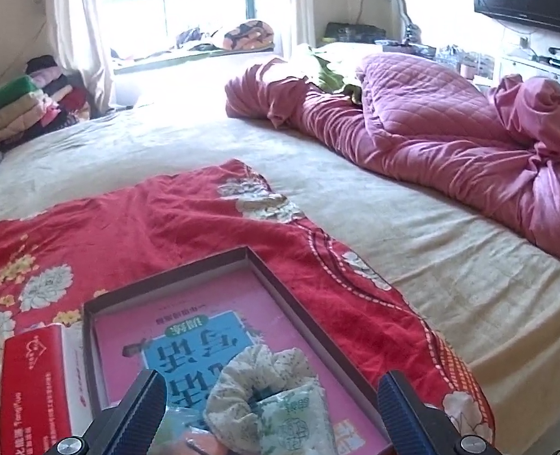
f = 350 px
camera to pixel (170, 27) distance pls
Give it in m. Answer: Roughly 3.036 m from the viewpoint.
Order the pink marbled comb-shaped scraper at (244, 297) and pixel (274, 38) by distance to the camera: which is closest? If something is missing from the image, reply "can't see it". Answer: can't see it
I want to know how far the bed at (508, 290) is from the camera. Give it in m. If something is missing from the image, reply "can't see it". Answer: Roughly 0.400 m from the viewpoint.
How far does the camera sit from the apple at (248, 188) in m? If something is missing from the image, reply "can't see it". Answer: can't see it
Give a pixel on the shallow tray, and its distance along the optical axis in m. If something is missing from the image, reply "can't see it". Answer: (280, 330), 0.363 m
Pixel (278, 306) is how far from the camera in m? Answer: Around 0.394 m.
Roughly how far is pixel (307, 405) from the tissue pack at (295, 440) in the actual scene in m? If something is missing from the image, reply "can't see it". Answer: About 0.028 m.
